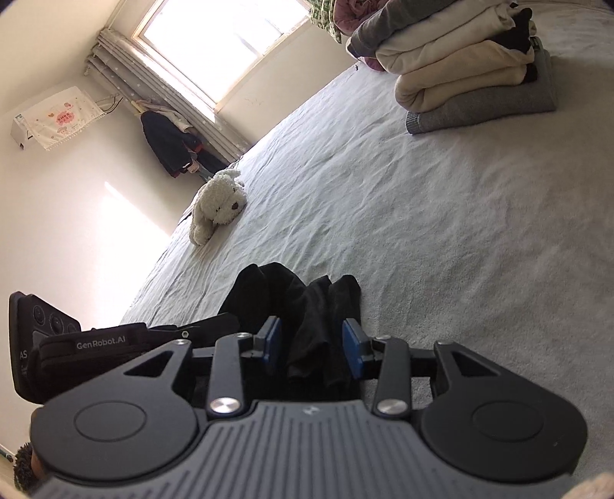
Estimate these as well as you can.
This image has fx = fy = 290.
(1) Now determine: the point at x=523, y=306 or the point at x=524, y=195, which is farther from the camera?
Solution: Comparing the point at x=523, y=306 with the point at x=524, y=195, the object at greater depth is the point at x=524, y=195.
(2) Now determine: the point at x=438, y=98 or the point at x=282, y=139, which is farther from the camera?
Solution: Comparing the point at x=438, y=98 with the point at x=282, y=139, the object at greater depth is the point at x=282, y=139.
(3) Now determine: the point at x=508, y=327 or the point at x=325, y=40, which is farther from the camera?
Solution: Comparing the point at x=508, y=327 with the point at x=325, y=40, the object at greater depth is the point at x=325, y=40.
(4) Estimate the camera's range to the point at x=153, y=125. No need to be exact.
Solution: The depth of the point at x=153, y=125 is 2295 mm.
